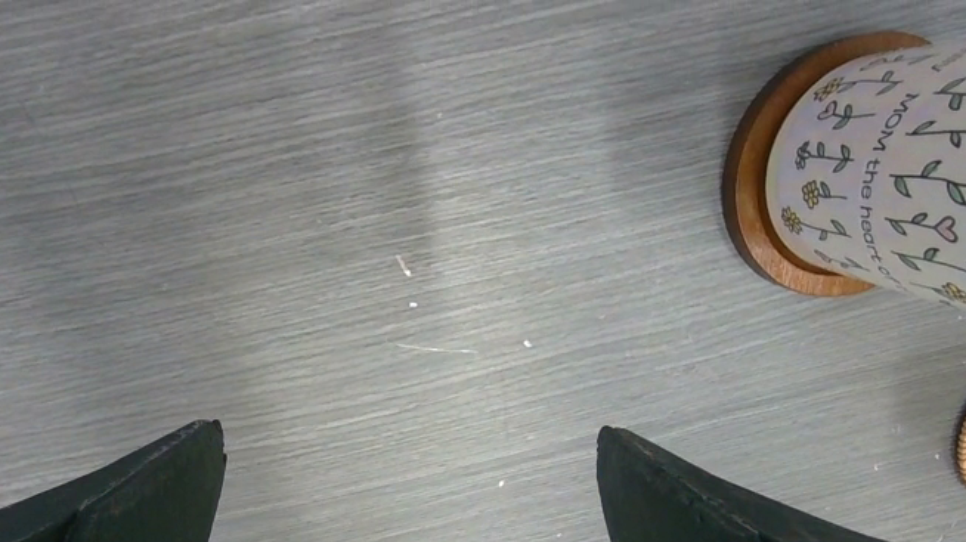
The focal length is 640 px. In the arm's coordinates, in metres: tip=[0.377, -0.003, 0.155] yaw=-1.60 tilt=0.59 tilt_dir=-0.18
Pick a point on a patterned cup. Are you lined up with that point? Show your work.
Patterned cup: at (909, 148)
Where the gripper would land: (381, 309)
Gap right in the picture ≈ 0.160 m
Gap up in the picture ≈ 0.067 m
Picture right, in the arm's axes = (cos(yaw), sin(yaw)) = (cos(-1.60), sin(-1.60)) = (-0.029, -1.000)
Picture up, in the arm's axes = (-sin(yaw), cos(yaw)) = (1.000, -0.029)
Move = gap right × picture right + gap up × picture up = 0.160 × (-0.029, -1.000) + 0.067 × (1.000, -0.029) = (0.062, -0.162) m
Target = tip + move = (0.377, -0.003) + (0.062, -0.162) = (0.439, -0.165) m
Length of the move = √(0.062² + (-0.162)²) = 0.173 m
Lined up (within 0.02 m)? 0.173 ≥ 0.02, so no
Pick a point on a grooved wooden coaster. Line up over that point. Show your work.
Grooved wooden coaster: at (756, 239)
Where the gripper would land: (381, 309)
Gap right in the picture ≈ 0.164 m
Gap up in the picture ≈ 0.031 m
Picture right, in the arm's axes = (cos(yaw), sin(yaw)) = (cos(-1.60), sin(-1.60)) = (-0.029, -1.000)
Picture up, in the arm's axes = (-sin(yaw), cos(yaw)) = (1.000, -0.029)
Move = gap right × picture right + gap up × picture up = 0.164 × (-0.029, -1.000) + 0.031 × (1.000, -0.029) = (0.026, -0.165) m
Target = tip + move = (0.377, -0.003) + (0.026, -0.165) = (0.403, -0.168) m
Length of the move = √(0.026² + (-0.165)²) = 0.167 m
Lined up already (within 0.02 m)? 0.167 ≥ 0.02, so no
